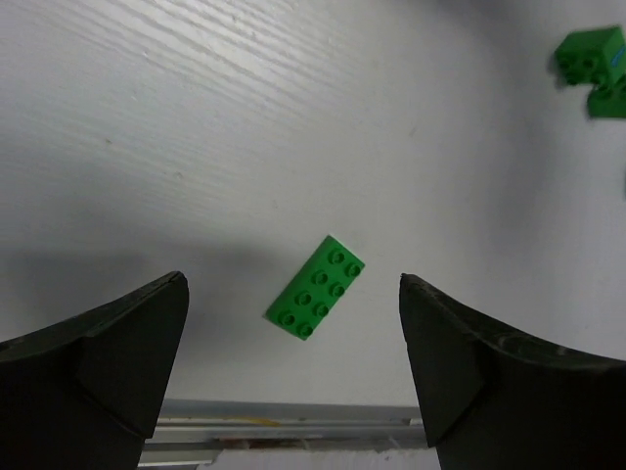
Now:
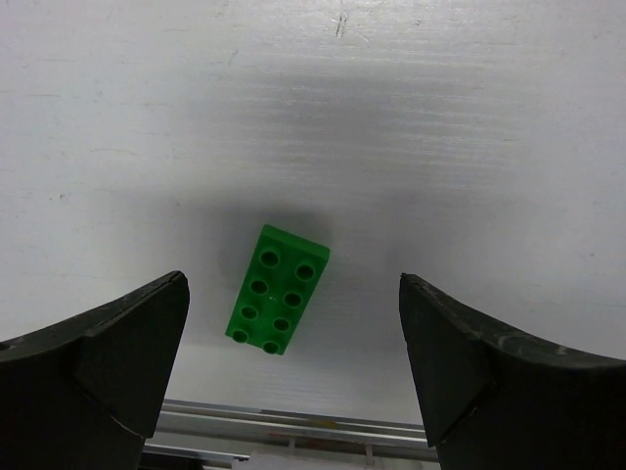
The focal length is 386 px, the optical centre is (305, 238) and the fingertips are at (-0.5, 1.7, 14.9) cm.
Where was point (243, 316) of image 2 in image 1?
[294, 303]
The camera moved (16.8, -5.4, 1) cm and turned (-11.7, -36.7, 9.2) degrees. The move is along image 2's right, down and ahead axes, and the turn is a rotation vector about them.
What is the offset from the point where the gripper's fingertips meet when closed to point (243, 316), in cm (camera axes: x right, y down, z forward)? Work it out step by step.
Same point in image 1: (294, 303)
Lens distortion: small
With the camera's turn undone = (294, 303) rotated by (11.7, 36.7, -9.2) degrees = (581, 204)
Disparity in x = 581 - 243 = 338 px
Pixels from centre = 581 - 305 = 276 px
Depth = (focal length × move right - pixels from centre × move ahead) / disparity = (386 × 16.8 - 276 × 1) / 338 = (6484.8 - 276) / 338 = 6208.8 / 338 = 18.4 cm
Right of the camera = (x - centre x) × depth / focal length = (243 - 305) × 18.4 / 386 = -3.0 cm
Down from the camera = (y - centre y) × depth / focal length = (316 - 238) × 18.4 / 386 = 3.7 cm
Offset = (right, down, depth) - fingertips = (-3.0, 3.7, 18.4) - (-0.5, 1.7, 14.9) = (-2.5, 2.0, 3.5) cm
If I closed now, would that point be between the fingertips? no
